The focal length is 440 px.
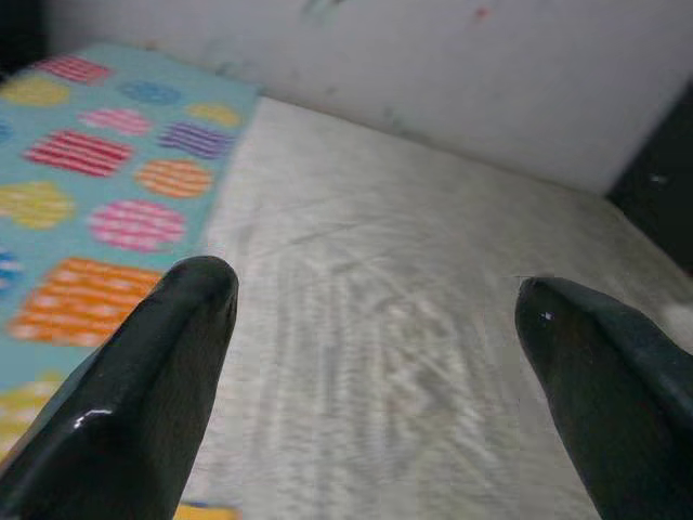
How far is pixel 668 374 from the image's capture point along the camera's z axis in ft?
0.202

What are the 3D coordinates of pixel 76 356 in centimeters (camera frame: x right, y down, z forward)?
(-28.2, 9.8, 45.4)

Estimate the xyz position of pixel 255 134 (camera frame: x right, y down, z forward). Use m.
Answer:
(-0.216, -0.285, 0.998)

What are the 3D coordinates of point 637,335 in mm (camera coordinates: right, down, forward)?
(45, 12, 70)

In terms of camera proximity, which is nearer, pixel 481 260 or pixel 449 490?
pixel 449 490

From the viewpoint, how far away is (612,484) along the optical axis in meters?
0.069

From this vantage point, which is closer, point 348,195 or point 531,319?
point 531,319

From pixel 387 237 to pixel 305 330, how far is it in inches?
12.42

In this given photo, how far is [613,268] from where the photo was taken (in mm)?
1075

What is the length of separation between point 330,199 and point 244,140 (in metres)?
0.250

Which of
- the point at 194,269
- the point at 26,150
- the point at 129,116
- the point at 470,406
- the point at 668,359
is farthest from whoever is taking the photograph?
the point at 129,116

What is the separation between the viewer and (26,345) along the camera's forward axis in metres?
0.447

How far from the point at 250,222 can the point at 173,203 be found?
0.407 ft

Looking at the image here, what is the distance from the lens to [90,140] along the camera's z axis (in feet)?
2.510

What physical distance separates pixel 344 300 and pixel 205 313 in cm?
58.6

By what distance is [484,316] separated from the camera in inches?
29.33

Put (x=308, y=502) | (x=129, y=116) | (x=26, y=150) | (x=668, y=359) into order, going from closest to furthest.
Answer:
1. (x=668, y=359)
2. (x=308, y=502)
3. (x=26, y=150)
4. (x=129, y=116)

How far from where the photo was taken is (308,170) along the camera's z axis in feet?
3.116

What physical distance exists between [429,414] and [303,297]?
0.232m

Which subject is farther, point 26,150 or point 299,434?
point 26,150

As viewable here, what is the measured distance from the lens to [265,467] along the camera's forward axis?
430 millimetres

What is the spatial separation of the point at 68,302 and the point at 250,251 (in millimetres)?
251

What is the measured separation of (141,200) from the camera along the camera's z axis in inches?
27.01
